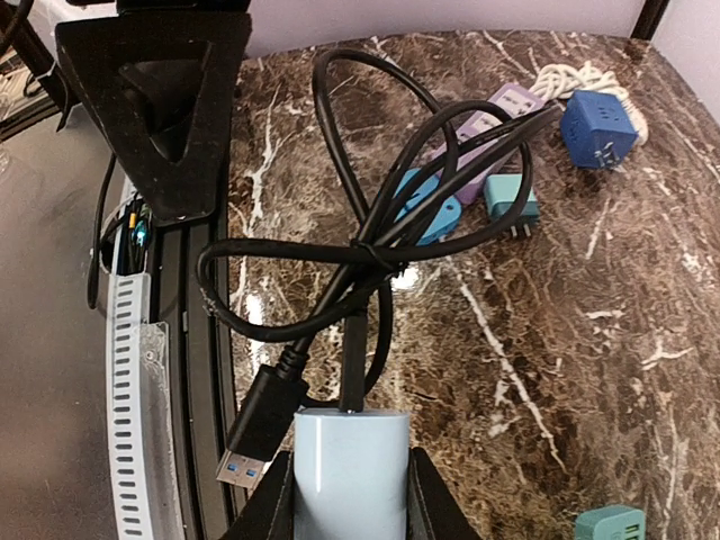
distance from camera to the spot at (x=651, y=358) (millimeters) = 264
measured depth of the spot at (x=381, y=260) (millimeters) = 101
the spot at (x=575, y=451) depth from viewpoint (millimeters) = 243
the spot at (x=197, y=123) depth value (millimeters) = 94
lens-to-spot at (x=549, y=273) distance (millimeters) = 305
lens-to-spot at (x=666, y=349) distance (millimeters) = 264
